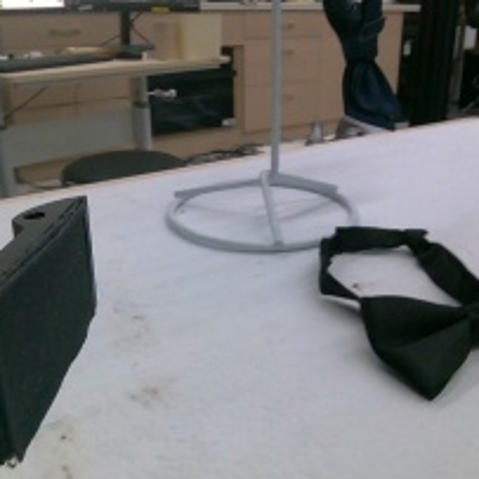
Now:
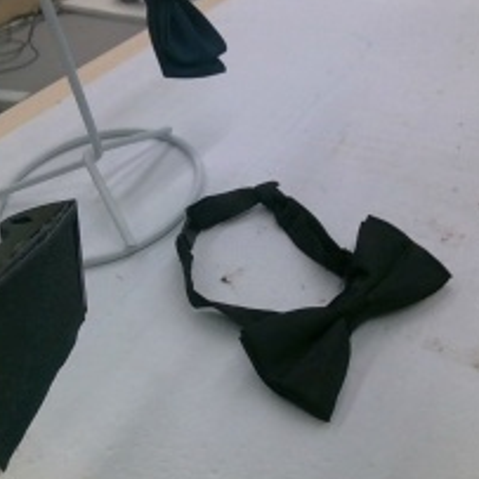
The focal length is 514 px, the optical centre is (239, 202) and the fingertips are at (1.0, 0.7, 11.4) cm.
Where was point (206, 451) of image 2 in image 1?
[301, 384]
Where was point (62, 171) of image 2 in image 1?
[241, 185]
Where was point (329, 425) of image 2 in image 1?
[431, 404]
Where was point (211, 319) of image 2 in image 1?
[336, 306]
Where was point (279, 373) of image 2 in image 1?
[392, 344]
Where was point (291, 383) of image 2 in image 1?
[402, 353]
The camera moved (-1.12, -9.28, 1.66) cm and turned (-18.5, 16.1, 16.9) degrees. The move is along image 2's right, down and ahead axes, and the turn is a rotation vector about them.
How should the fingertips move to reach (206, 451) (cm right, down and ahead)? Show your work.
Same point in image 1: (301, 384)
Lens distortion: small
With the camera's turn undone = (301, 384) rotated by (18.5, -16.1, -16.9) degrees = (181, 209)
Shift in y = 209 - 451 = -242 px
Pixels from centre = 209 - 202 = 7 px
Depth = (focal length * move down - pixels from centre * move ahead) / shift = (514 * (-9.28) - 7 * 1.66) / (-242) = (-4769.92 - 11.62) / (-242) = -4781.54 / (-242) = 19.8 cm
Right of the camera = (x - centre x) * depth / focal length = (206 - 239) * 19.8 / 514 = -1.3 cm
Down from the camera = (y - centre y) * depth / focal length = (451 - 202) * 19.8 / 514 = 9.6 cm
From the fingertips = (right, down, depth) - fingertips = (-1.3, 9.6, 19.8) - (1.0, 0.7, 11.4) = (-2.3, 8.9, 8.4) cm
Between the fingers? no
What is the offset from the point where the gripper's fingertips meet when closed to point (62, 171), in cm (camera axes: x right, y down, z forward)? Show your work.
Same point in image 1: (241, 185)
Lens distortion: small
With the camera's turn undone = (241, 185) rotated by (18.5, -16.1, -16.9) degrees = (57, 31)
Shift in y = 31 - 171 = -140 px
Pixels from centre = 31 - 202 = -171 px
Depth = (focal length * move down - pixels from centre * move ahead) / shift = (514 * (-9.28) - (-171) * 1.66) / (-140) = (-4769.92 - (-283.86)) / (-140) = -4486.06 / (-140) = 32.0 cm
Right of the camera = (x - centre x) * depth / focal length = (62 - 239) * 32.0 / 514 = -11.0 cm
Down from the camera = (y - centre y) * depth / focal length = (171 - 202) * 32.0 / 514 = -1.9 cm
From the fingertips = (right, down, depth) - fingertips = (-11.0, -1.9, 32.0) - (1.0, 0.7, 11.4) = (-12.0, -2.6, 20.6) cm
Between the fingers? no
